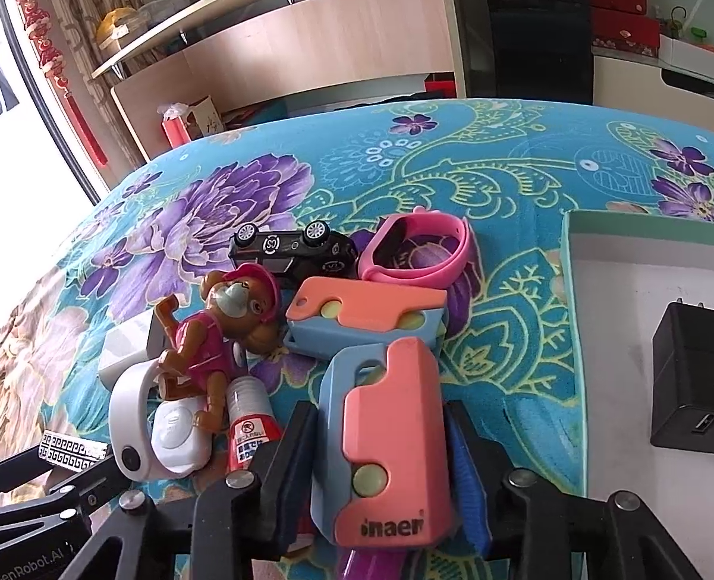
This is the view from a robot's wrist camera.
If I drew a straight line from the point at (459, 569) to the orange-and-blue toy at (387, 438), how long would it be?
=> 5.3 centimeters
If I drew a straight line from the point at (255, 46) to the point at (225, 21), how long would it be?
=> 36.5 centimeters
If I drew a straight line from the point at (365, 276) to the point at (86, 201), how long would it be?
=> 175.0 centimeters
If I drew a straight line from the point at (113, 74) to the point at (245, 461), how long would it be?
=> 164.6 centimeters
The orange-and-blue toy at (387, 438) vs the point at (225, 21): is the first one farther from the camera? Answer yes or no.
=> No
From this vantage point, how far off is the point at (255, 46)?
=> 123.9 centimeters
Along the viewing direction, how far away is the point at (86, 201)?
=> 131.4 centimeters
